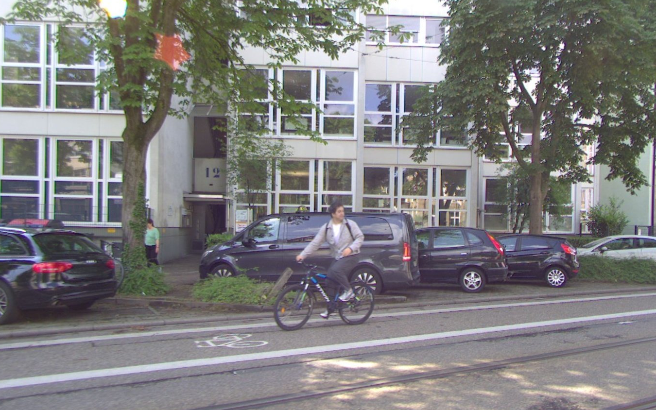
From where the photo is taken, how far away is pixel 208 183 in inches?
826

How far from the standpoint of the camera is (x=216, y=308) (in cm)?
817

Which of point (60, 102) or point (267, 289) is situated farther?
point (60, 102)

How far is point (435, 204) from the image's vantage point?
22370 mm

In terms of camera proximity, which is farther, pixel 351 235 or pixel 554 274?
pixel 554 274

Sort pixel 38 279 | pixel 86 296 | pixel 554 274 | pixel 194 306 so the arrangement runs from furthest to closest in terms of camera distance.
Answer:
pixel 554 274 → pixel 194 306 → pixel 86 296 → pixel 38 279

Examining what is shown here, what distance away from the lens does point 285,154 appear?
2049cm

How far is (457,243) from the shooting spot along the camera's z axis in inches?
467

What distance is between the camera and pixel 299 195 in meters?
20.5

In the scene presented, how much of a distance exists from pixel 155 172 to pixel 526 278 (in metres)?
12.4

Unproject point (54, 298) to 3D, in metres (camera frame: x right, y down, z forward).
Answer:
(-4.07, 1.34, 7.03)

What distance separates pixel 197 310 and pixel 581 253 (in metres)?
13.2

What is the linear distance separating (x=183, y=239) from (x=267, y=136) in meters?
5.49

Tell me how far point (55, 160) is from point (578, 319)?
66.7 ft

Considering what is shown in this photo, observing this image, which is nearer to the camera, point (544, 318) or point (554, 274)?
point (544, 318)

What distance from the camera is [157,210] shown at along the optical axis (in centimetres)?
1660

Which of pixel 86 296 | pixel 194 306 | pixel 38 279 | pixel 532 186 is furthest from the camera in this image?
pixel 532 186

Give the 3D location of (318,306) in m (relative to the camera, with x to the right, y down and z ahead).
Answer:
(-0.14, 1.50, 7.27)

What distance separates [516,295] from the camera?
11.0 m

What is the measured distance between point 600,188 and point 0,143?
33.0m

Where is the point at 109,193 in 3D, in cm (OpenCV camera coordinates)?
(-748, -38, 1633)

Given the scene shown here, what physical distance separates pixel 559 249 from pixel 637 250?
600cm

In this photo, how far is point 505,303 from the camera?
9752 millimetres
